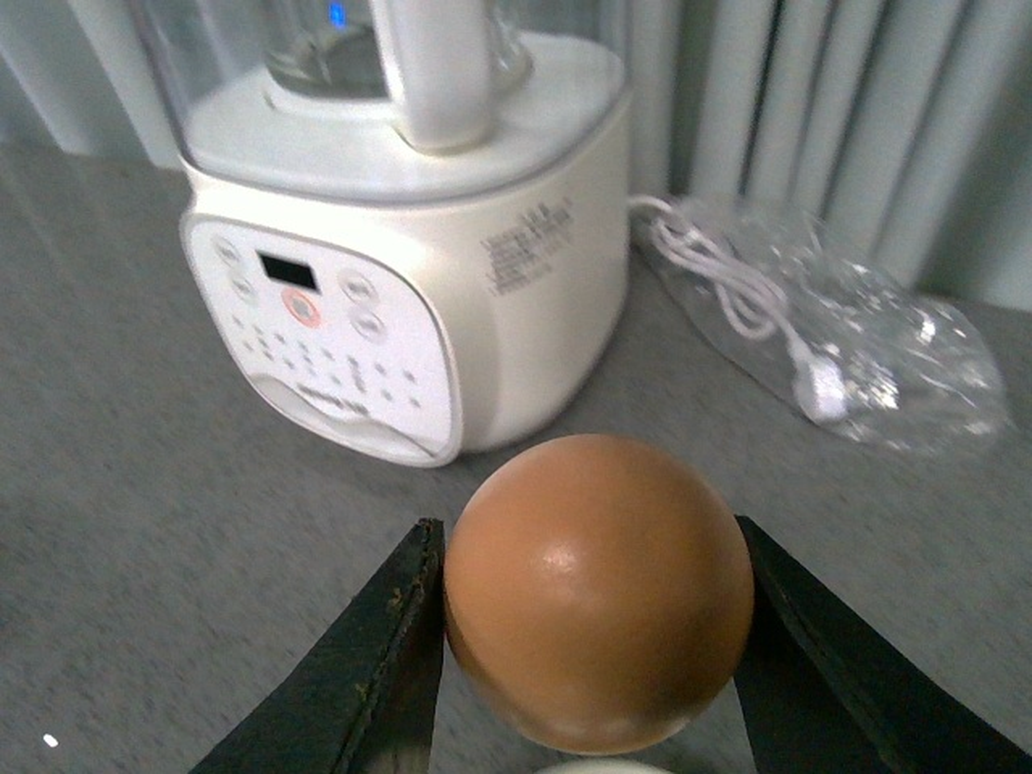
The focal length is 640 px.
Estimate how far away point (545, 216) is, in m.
0.265
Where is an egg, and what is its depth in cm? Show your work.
Pixel: (600, 573)
Edge pixels: (445, 595), (752, 595)
Size in the image = 752 - 445 = 307 px
Physical size: about 3.9 cm
Distance from the camera = focal length * physical size / size in the image = 640 * 3.9 / 307 = 8.1 cm
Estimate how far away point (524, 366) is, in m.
0.302
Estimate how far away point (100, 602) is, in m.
0.317
